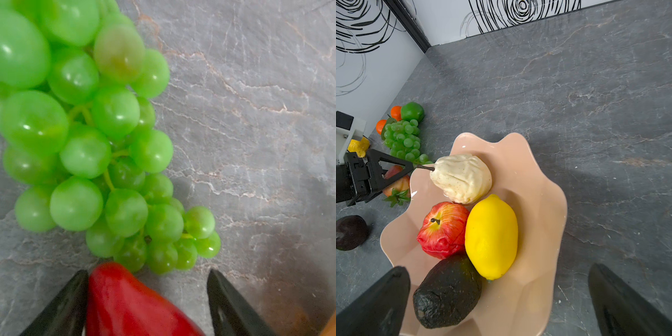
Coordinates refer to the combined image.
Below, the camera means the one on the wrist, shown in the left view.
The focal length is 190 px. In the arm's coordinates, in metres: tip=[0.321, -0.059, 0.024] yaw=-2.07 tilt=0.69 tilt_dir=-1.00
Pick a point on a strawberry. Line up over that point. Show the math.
Strawberry: pixel (126, 302)
Going straight down, the gripper lands at: (134, 264)
Gap right in the image ≈ -0.017 m
Gap up in the image ≈ 0.003 m
Image right, in the arm's axes = (cos(yaw), sin(yaw)) = (cos(-2.07), sin(-2.07)) = (-0.479, -0.878)
Image up, in the arm's axes = (-sin(yaw), cos(yaw)) = (0.878, -0.479)
Move = gap right * image right + gap up * image up = -0.017 * (-0.479, -0.878) + 0.003 * (0.878, -0.479) = (0.011, 0.013) m
Goal = tip + move = (0.321, -0.059) + (0.011, 0.013) = (0.332, -0.046) m
Length of the move = sqrt(0.011^2 + 0.013^2) = 0.017 m
Lined up before the move (within 0.02 m)? 0.017 < 0.02, so yes
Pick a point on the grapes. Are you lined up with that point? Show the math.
Grapes: pixel (79, 139)
Going straight down, the gripper lands at: (134, 264)
Gap right in the image ≈ -0.036 m
Gap up in the image ≈ 0.057 m
Image right, in the arm's axes = (cos(yaw), sin(yaw)) = (cos(-2.07), sin(-2.07)) = (-0.479, -0.878)
Image up, in the arm's axes = (-sin(yaw), cos(yaw)) = (0.878, -0.479)
Move = gap right * image right + gap up * image up = -0.036 * (-0.479, -0.878) + 0.057 * (0.878, -0.479) = (0.067, 0.004) m
Goal = tip + move = (0.321, -0.059) + (0.067, 0.004) = (0.388, -0.055) m
Length of the move = sqrt(0.067^2 + 0.004^2) = 0.067 m
Lined up (within 0.02 m)? 0.067 >= 0.02, so no
